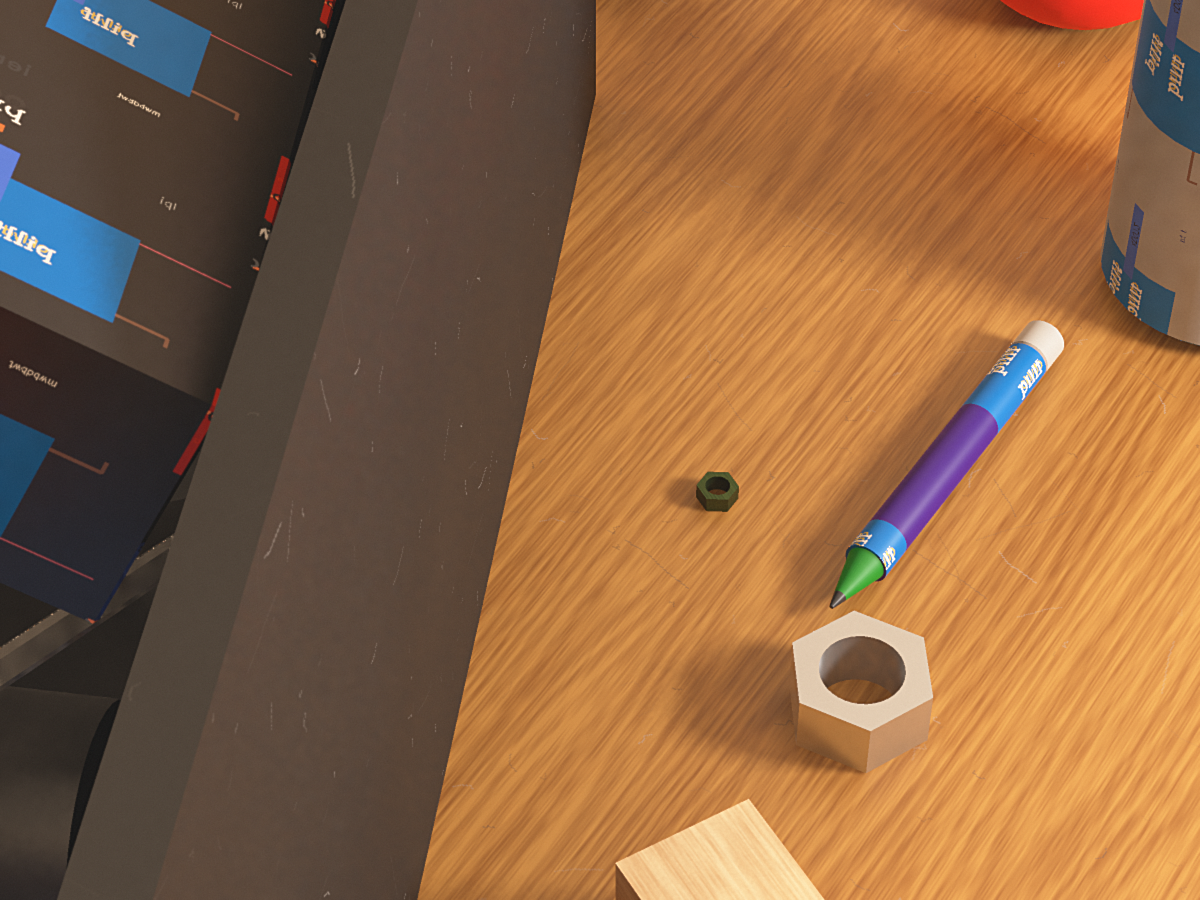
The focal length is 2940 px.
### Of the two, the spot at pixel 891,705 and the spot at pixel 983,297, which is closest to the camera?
the spot at pixel 891,705

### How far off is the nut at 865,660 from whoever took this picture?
approximately 72.1 cm

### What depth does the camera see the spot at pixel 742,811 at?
approximately 64.9 cm

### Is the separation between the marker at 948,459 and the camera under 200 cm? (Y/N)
Y

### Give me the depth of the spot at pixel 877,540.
approximately 74.2 cm

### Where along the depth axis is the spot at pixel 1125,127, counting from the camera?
approximately 78.1 cm

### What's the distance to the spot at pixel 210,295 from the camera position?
approximately 52.6 cm

